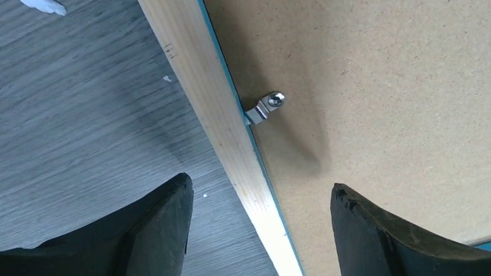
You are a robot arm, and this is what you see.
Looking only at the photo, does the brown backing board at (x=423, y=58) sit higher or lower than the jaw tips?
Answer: Higher
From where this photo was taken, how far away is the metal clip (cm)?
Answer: About 12.7 cm
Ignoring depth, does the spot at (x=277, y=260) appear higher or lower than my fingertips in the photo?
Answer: Lower
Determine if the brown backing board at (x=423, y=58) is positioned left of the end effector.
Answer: No
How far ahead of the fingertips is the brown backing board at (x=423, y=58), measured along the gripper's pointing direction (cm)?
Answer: About 2.4 cm
